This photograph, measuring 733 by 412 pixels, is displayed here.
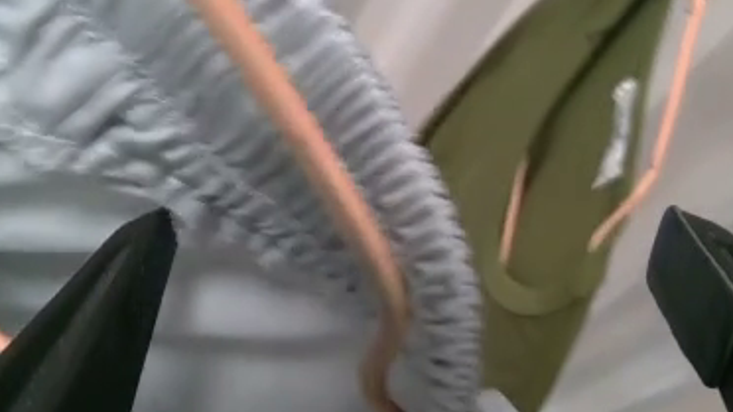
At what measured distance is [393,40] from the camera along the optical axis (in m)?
1.28

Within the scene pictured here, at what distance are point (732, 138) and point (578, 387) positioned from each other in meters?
0.56

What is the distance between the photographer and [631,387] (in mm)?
1157

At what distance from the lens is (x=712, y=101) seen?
903 millimetres

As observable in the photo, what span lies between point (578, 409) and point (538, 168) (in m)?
1.02

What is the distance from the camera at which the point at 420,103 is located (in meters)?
1.28

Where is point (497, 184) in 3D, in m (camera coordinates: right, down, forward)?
(0.081, -0.013, 0.401)

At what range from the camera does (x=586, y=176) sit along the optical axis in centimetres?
34.6

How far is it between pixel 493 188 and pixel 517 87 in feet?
0.24

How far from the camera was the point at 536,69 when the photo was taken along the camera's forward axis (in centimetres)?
41.2

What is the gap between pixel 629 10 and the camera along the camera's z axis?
0.35 m

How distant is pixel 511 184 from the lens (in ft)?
1.27

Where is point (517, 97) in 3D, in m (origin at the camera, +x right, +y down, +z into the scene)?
(0.098, -0.070, 0.421)

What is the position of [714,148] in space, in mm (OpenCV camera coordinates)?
(501, -82, 923)

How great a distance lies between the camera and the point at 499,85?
17.86 inches

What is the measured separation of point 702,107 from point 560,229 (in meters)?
0.69
